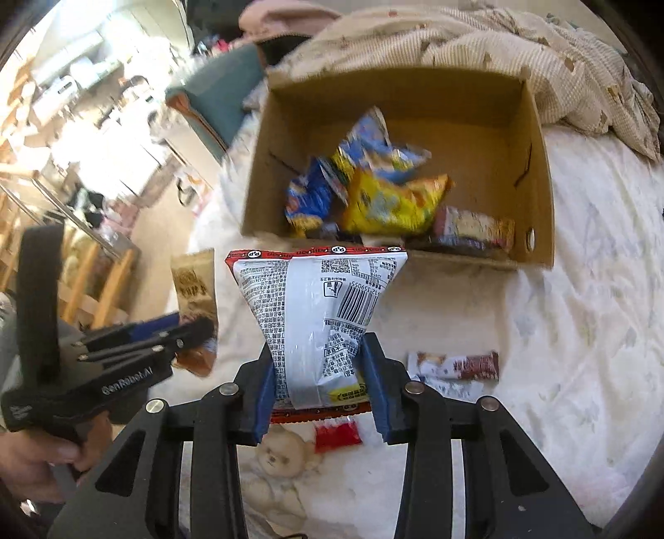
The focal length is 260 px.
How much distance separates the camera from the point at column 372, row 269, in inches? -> 4.3 inches
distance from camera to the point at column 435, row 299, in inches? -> 9.2 inches
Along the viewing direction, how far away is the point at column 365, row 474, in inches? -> 6.8 inches
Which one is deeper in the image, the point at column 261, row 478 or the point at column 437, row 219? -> the point at column 437, row 219
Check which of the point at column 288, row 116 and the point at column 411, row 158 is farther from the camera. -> the point at column 288, row 116
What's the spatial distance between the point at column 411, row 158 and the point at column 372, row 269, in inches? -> 6.9 inches
